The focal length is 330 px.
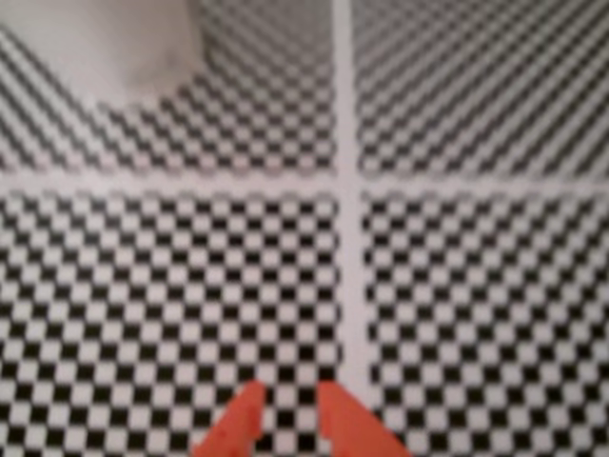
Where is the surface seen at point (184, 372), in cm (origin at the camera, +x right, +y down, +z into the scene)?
(-4.0, 4.7, 11.1)

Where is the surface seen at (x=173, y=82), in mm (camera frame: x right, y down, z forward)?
(-52, -61, 134)

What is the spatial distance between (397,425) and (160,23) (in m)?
0.15

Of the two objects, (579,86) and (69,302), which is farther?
(579,86)

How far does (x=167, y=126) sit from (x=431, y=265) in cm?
11.9

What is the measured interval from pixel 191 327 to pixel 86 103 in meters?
0.10

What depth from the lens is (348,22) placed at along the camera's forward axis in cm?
15.2

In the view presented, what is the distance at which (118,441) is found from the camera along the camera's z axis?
0.10 meters

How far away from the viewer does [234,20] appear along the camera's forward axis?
15.1cm

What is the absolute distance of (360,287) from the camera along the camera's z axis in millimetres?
120

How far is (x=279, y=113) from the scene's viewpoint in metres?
0.14

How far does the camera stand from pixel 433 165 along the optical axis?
0.439 ft

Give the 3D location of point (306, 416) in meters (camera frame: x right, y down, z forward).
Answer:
(0.001, 0.060, 0.108)

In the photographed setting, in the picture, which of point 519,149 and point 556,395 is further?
point 519,149

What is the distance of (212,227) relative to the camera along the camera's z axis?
0.13 m

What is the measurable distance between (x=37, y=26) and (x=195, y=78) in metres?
0.06

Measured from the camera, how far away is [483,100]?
14.4cm

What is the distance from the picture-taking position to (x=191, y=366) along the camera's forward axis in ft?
0.36

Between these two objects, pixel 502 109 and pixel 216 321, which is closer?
pixel 216 321

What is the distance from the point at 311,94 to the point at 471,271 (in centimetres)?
9.6

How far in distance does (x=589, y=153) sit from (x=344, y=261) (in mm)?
116
